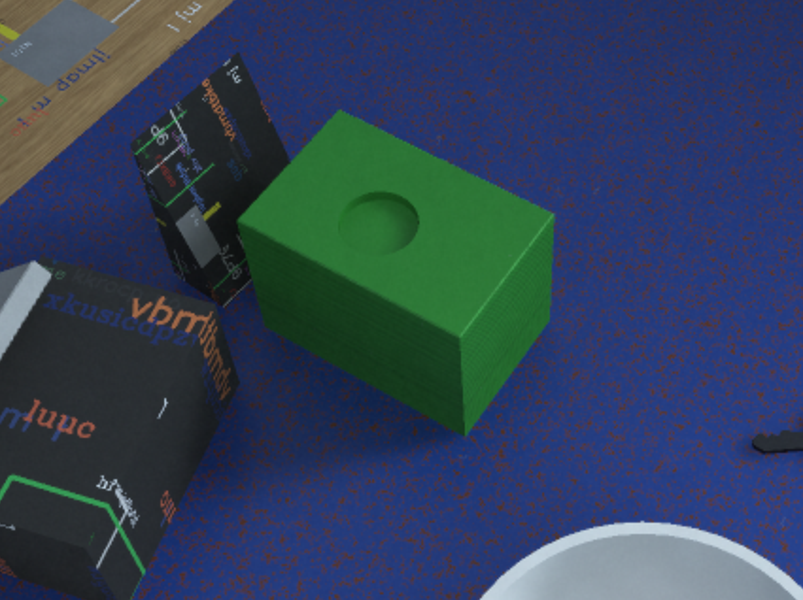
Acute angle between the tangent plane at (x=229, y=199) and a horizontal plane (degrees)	72
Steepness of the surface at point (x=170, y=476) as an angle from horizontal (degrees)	90
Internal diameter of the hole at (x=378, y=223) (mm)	24
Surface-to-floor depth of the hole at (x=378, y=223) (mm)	4
